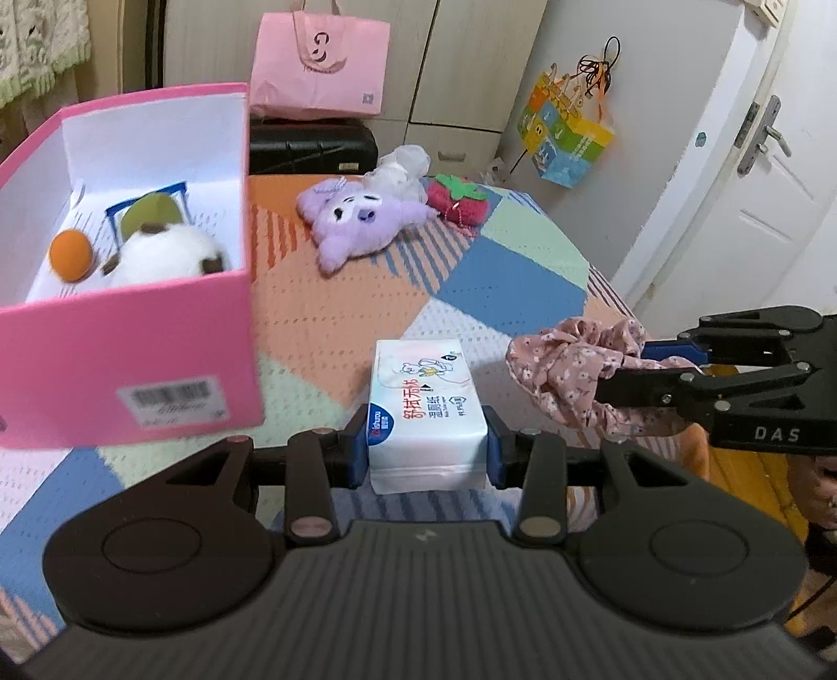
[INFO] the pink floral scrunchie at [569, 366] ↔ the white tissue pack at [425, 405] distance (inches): 3
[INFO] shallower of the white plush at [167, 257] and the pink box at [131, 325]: pink box
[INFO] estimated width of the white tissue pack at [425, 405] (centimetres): 4
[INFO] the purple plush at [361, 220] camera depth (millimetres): 297
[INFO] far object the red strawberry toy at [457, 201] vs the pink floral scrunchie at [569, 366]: red strawberry toy
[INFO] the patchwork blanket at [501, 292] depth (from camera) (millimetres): 330
